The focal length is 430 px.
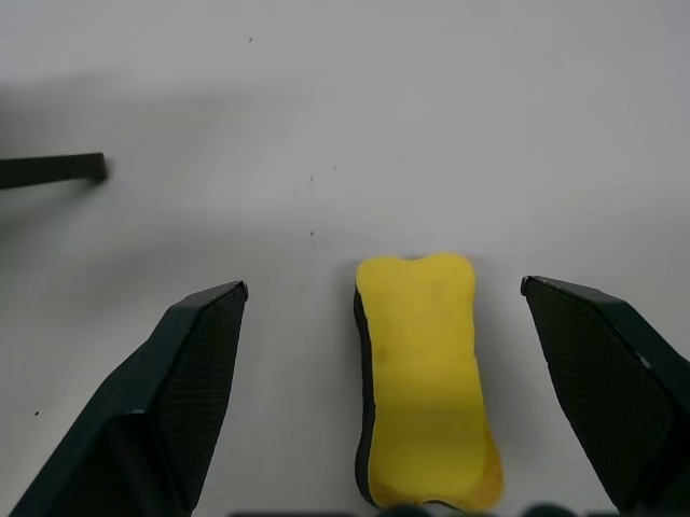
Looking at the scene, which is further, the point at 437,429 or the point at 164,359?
the point at 437,429

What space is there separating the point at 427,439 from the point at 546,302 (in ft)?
0.14

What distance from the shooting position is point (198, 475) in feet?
0.24

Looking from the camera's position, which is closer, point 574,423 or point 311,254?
point 574,423

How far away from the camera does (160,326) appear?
0.237ft

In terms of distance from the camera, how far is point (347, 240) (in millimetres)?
147

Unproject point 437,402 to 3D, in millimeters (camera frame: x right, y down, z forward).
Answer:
(25, 36, 107)

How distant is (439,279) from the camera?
0.12 metres

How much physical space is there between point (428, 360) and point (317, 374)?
0.108 feet

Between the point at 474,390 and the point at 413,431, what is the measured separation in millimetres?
19

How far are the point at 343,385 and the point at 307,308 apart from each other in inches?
1.03

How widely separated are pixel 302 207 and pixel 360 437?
0.08 metres

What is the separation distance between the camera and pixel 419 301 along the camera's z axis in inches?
4.74

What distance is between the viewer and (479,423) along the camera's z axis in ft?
0.34

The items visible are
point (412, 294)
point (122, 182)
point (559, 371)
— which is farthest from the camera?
point (122, 182)

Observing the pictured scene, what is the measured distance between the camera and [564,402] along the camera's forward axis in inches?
3.36

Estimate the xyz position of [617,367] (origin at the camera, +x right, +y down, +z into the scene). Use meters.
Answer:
(0.046, 0.018, 0.069)

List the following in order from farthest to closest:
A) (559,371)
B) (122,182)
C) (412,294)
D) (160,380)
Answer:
(122,182), (412,294), (559,371), (160,380)

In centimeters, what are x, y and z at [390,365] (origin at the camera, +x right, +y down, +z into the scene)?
(1.3, 2.8, 11.2)

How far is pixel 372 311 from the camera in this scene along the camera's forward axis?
11.9cm

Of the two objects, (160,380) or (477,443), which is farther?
(477,443)

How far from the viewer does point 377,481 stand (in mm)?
99

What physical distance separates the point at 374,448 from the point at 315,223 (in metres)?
0.08
